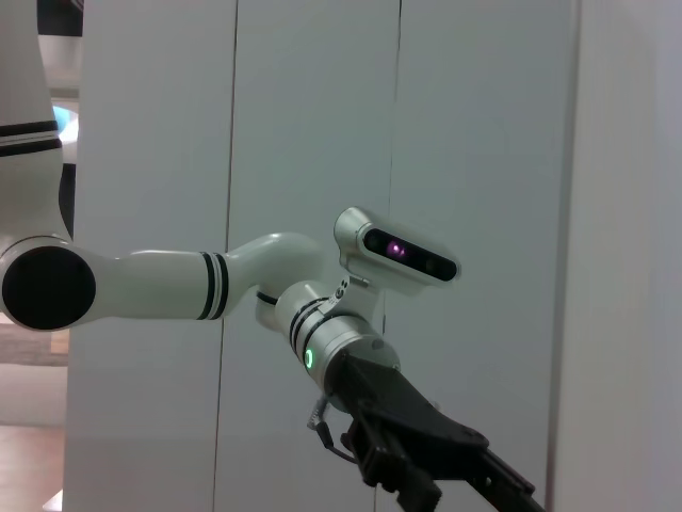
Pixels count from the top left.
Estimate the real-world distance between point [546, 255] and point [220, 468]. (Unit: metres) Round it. 0.8
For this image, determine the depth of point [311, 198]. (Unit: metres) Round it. 1.4
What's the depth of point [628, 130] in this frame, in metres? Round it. 1.0
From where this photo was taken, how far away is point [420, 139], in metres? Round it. 1.4
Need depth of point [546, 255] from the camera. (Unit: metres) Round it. 1.3
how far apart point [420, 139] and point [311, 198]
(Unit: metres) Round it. 0.3
